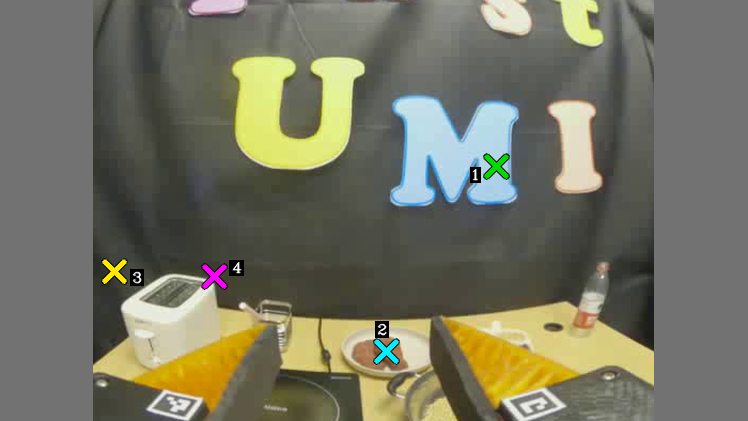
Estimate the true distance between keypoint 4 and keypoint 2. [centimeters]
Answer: 52.1 centimetres.
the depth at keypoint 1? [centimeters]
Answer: 92.9 centimetres.
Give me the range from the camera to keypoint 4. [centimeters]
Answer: 88.0 centimetres.
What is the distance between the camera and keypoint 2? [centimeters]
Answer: 71.5 centimetres.
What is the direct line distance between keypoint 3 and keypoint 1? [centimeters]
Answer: 120.7 centimetres.
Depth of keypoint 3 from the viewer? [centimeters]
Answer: 82.1 centimetres.
